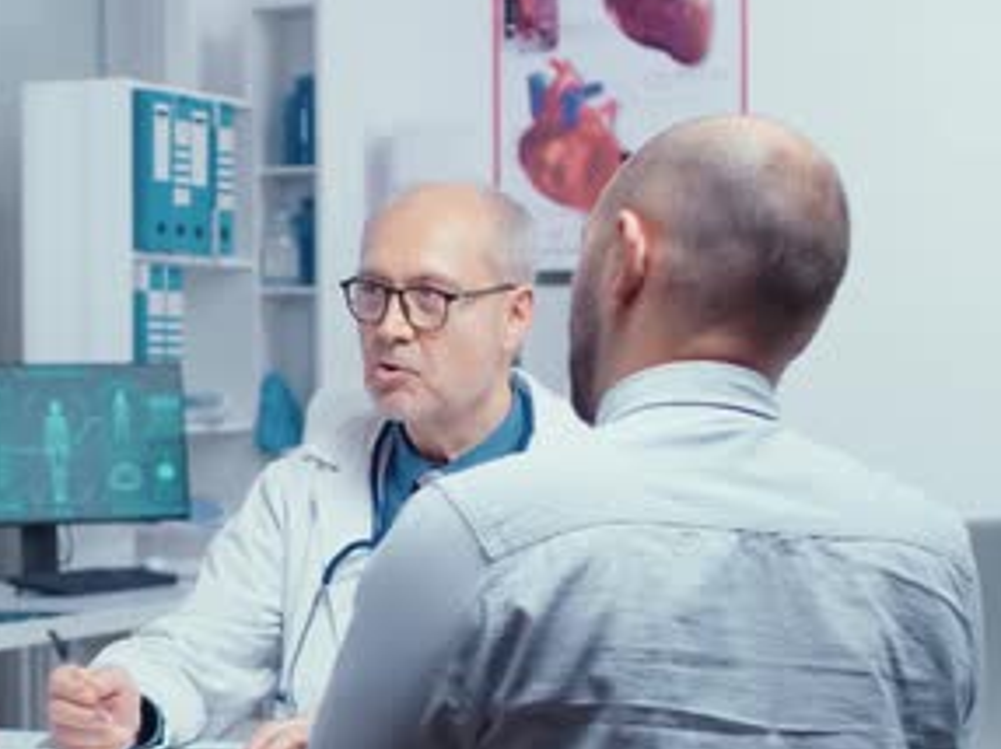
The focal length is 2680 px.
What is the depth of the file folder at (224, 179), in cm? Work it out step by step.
Edge pixels: (225, 101), (225, 258)
Actual size ≈ 35.9 cm
Size in the image = 258 - 101 = 157 px
Depth = focal length · actual size / size in the image = 2680 · 35.9 / 157 = 612.8 cm
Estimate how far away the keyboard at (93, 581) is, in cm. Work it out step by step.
Edge pixels: (14, 586), (177, 575)
Actual size ≈ 30.3 cm
Size in the image = √((177 - 14)² + (586 - 575)²) = 163 px
Depth = focal length · actual size / size in the image = 2680 · 30.3 / 163 = 498.2 cm
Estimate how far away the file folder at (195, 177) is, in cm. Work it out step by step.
Edge pixels: (194, 98), (197, 255)
Actual size ≈ 34.9 cm
Size in the image = √((197 - 194)² + (255 - 98)²) = 157 px
Depth = focal length · actual size / size in the image = 2680 · 34.9 / 157 = 595.7 cm
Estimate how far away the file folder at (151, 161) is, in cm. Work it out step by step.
Edge pixels: (154, 91), (154, 253)
Actual size ≈ 34.8 cm
Size in the image = 253 - 91 = 162 px
Depth = focal length · actual size / size in the image = 2680 · 34.8 / 162 = 575.7 cm
